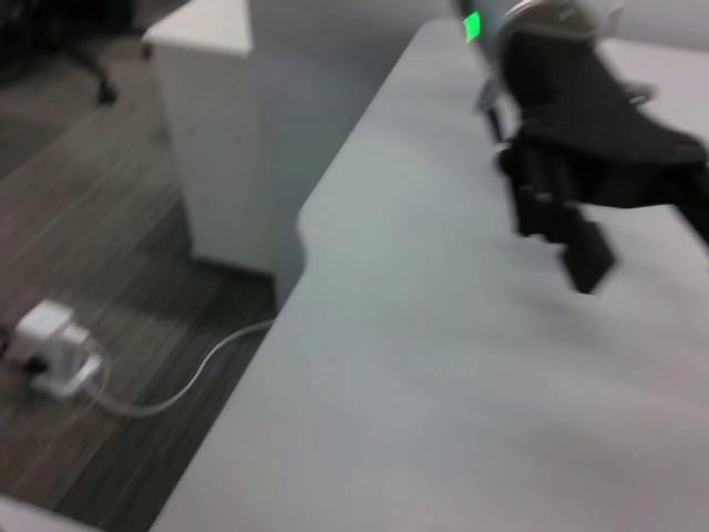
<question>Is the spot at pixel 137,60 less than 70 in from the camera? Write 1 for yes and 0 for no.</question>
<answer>0</answer>
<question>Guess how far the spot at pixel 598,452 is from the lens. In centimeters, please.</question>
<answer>30.2 cm</answer>
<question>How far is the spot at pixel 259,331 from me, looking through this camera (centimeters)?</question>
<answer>139.3 cm</answer>
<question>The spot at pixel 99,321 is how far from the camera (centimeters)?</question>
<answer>139.9 cm</answer>
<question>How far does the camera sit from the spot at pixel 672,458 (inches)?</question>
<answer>11.8 in</answer>
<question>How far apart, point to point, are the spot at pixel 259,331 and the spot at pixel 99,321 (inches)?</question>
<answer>13.1 in</answer>
